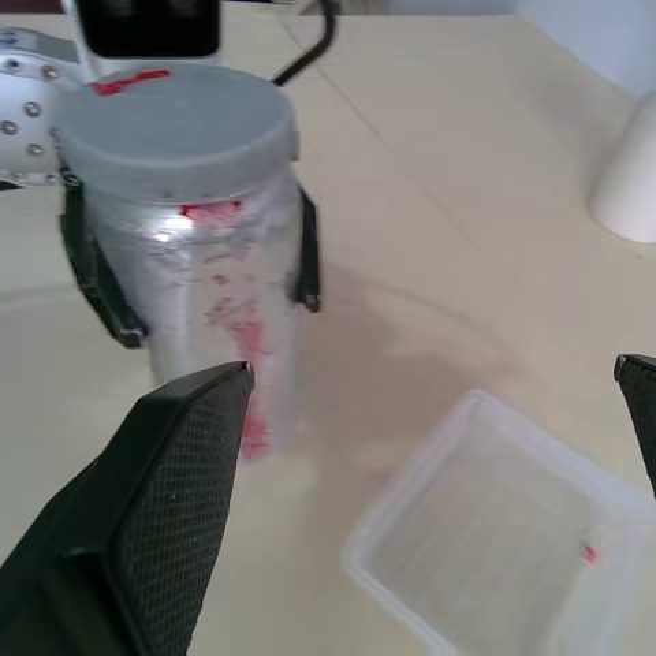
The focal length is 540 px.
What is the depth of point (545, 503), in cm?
28.7
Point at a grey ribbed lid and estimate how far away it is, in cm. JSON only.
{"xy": [178, 133], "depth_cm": 11.2}
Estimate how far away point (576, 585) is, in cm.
26.1
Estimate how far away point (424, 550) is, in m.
0.260
